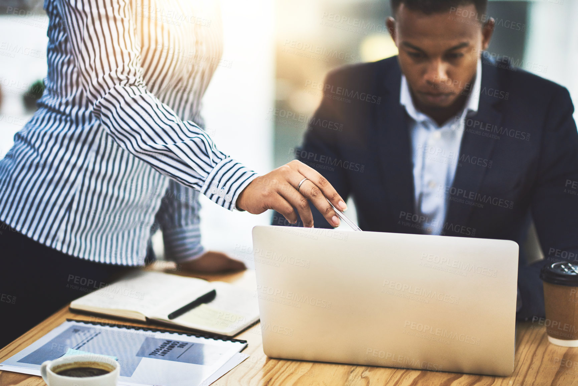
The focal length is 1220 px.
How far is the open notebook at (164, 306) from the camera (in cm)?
176.4
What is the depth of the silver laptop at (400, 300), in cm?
152.9
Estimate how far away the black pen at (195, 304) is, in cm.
176.9
